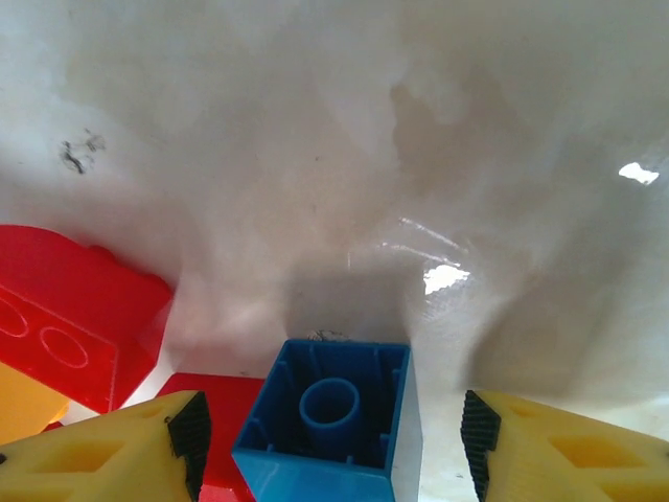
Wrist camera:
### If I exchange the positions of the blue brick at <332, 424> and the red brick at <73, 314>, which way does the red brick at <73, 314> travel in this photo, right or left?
right

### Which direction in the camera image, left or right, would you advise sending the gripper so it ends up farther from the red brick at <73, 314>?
right

